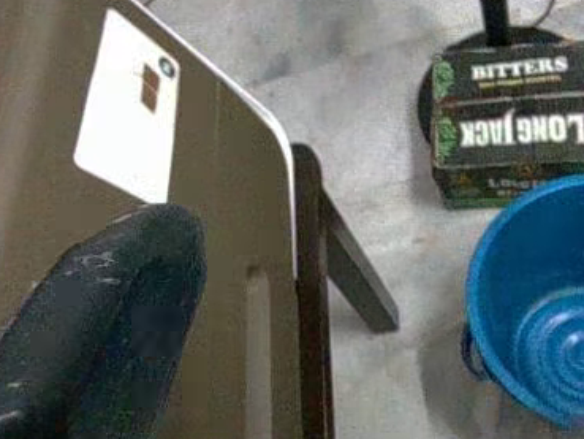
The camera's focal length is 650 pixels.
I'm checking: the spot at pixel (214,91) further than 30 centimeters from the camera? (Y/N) Y.
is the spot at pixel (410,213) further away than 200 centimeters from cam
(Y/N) N.
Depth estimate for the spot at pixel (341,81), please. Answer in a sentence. It's about 112.5 centimeters away.
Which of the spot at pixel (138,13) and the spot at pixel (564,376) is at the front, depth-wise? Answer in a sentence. The spot at pixel (138,13) is closer to the camera.
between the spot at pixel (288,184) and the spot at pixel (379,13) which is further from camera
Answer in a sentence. That would be the spot at pixel (379,13).
